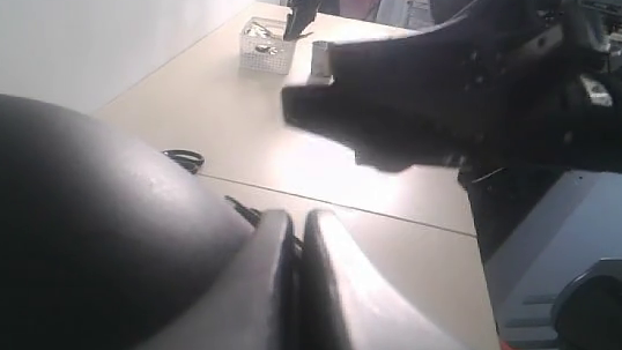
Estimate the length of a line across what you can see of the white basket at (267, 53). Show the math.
Actual size ≈ 11.7 cm
Edge pixels: (241, 40), (294, 50)
Size in pixels = √((294 - 241)² + (50 - 40)²) = 54 px
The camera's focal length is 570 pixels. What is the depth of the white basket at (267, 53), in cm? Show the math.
Distance from the camera = focal length × actual size / size in pixels = 570 × 11.7 / 54 = 123.5 cm
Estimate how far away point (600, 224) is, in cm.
146.5
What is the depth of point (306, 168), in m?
0.87
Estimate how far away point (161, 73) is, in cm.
116.3
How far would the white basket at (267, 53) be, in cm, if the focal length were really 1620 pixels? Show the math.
Distance from the camera = focal length × actual size / size in pixels = 1620 × 11.7 / 54 = 351.0 cm
